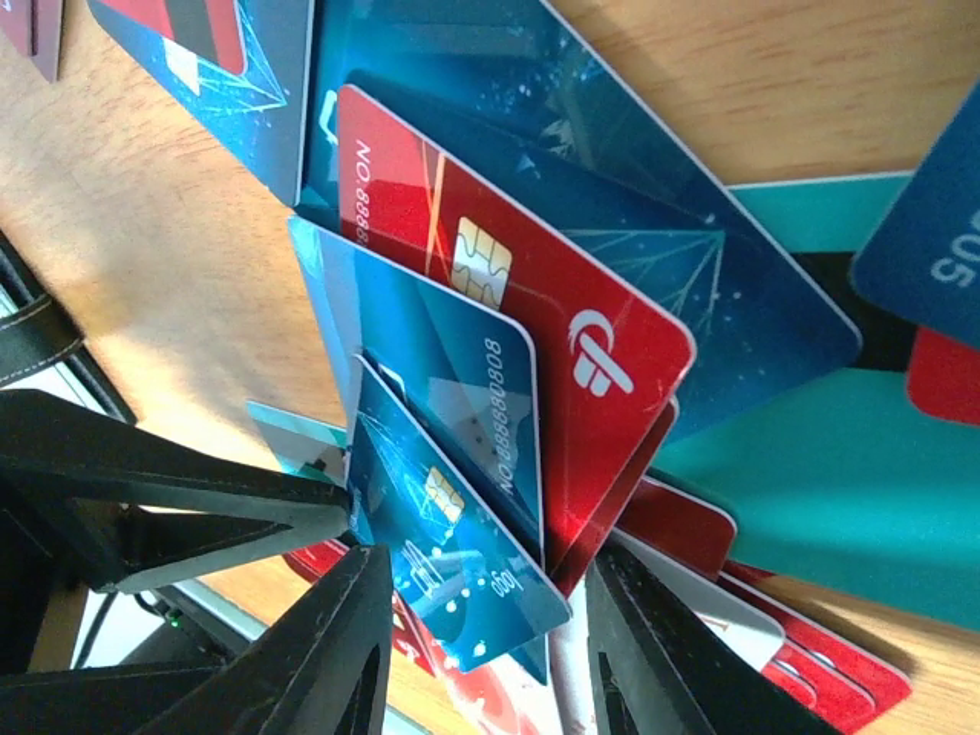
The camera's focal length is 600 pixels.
If a crop box centered on the blue credit card at (x=467, y=578) were slid until it was centered on the red VIP card at (x=944, y=368), would it slide left or right?

right

If the red VIP card at (x=944, y=368) were dragged vertically to the bottom of the photo, would the bottom-left quarter contain it?

no

If a grayscale depth render shows close things white and distant things black, which would be whiter, the blue credit card at (x=467, y=578) or the red VIP card at (x=944, y=368)?

the red VIP card

